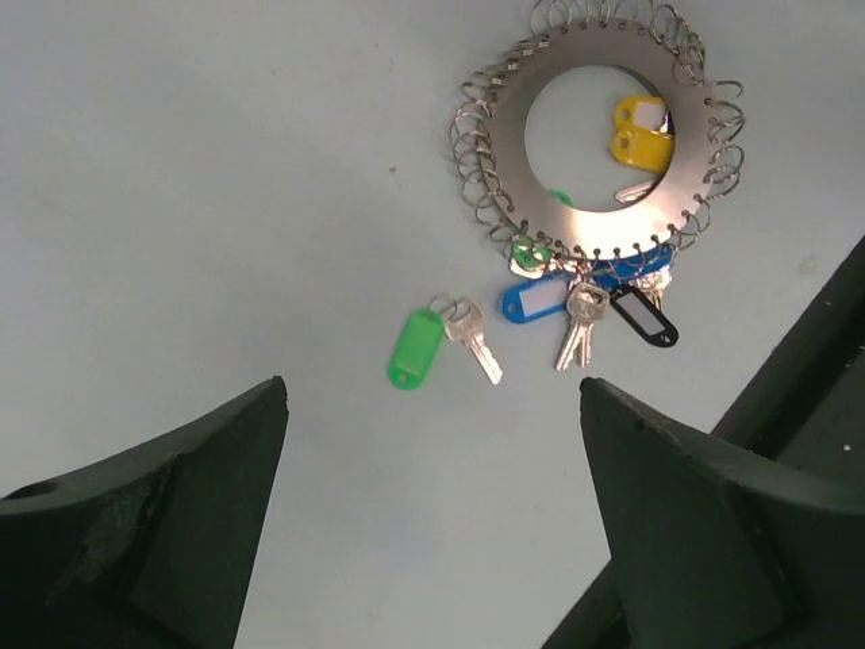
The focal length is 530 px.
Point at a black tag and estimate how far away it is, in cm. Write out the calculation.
Location: (646, 322)
Opposite edges: (614, 287), (672, 345)
Size in the image = √((672 - 614)² + (345 - 287)²) = 82 px
Physical size ≈ 4.9 cm
Depth = focal length · physical size / size in the image = 530 · 4.9 / 82 = 31.7 cm
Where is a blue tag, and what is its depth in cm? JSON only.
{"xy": [534, 300], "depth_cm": 30.7}
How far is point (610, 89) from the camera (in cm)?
30.8
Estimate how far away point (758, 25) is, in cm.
31.1
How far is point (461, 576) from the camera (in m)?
0.32
